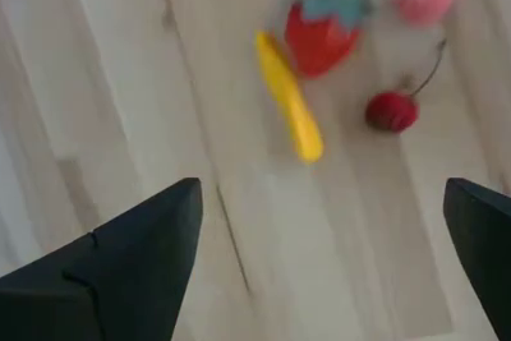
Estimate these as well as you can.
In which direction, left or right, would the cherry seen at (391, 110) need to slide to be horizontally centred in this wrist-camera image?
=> Left.
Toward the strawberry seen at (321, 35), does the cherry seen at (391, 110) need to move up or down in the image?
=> Up.
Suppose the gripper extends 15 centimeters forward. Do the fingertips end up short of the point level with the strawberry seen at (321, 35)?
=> No.
